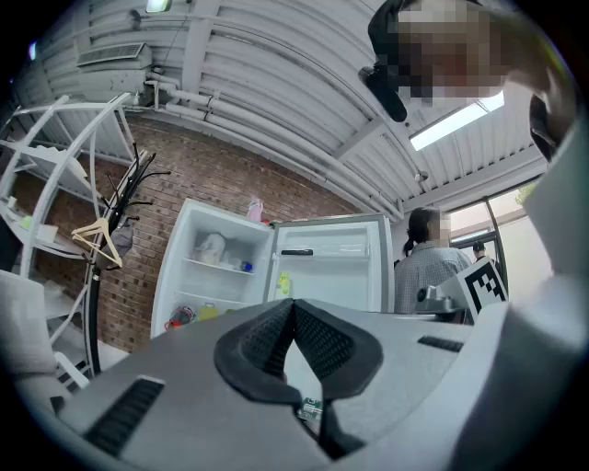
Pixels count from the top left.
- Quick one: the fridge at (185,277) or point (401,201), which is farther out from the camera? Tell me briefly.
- Point (401,201) sits farther back.
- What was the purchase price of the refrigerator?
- The photo cannot show its price.
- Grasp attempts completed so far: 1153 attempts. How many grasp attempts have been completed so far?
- A total of 1153 grasp attempts have been completed so far.
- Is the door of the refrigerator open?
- Yes, the refrigerator door is open.
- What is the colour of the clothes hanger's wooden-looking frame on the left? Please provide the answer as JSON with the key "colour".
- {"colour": "beige"}
